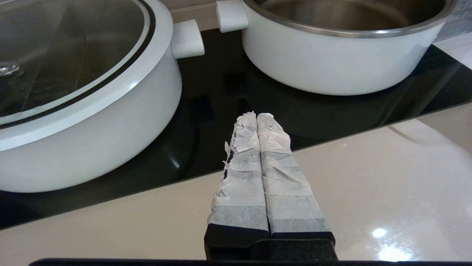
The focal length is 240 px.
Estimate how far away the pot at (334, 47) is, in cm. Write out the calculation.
True size ~ 27.5 cm
Endpoints: (243, 47), (428, 47)
Size in pixels = 428 - 243 = 185 px
Depth = focal length * true size / size in pixels = 240 * 27.5 / 185 = 35.7 cm
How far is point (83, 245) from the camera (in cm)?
25.6
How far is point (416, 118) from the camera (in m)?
0.351
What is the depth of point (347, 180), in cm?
29.4
